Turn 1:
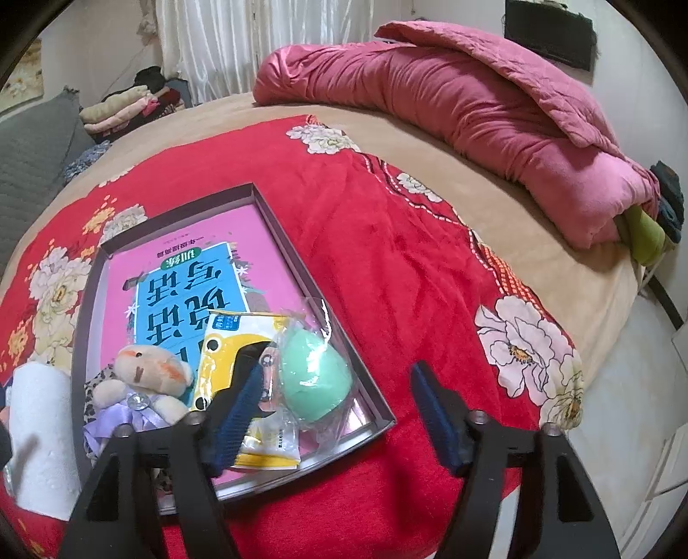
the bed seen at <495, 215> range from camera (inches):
12
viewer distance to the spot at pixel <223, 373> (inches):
6
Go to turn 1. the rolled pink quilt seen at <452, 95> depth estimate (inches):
15
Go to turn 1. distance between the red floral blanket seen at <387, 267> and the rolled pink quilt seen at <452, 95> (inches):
17
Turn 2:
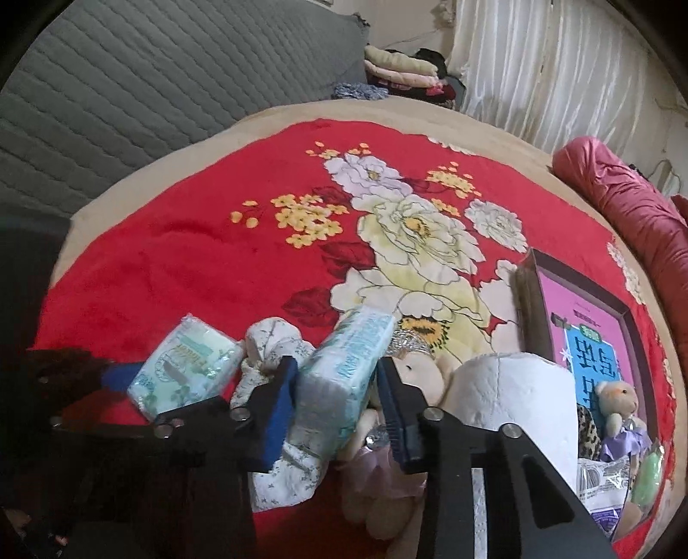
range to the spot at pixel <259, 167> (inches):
14
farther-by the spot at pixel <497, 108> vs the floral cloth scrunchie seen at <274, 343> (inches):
63
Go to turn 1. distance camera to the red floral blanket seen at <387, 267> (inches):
9
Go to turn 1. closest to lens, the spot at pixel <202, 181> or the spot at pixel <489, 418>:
spot at pixel <489, 418>
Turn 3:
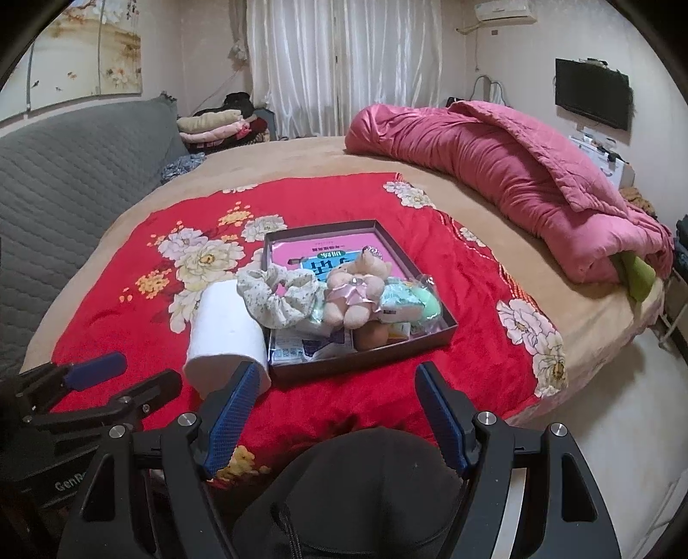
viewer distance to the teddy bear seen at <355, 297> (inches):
10
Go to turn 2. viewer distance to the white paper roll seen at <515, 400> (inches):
4
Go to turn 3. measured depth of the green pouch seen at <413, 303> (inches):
11
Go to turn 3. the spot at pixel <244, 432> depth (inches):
10
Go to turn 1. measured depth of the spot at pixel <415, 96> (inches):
18
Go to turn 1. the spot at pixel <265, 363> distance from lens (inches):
6
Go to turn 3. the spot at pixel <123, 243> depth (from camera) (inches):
24
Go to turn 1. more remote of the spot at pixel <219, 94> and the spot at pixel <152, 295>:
spot at pixel <219, 94>
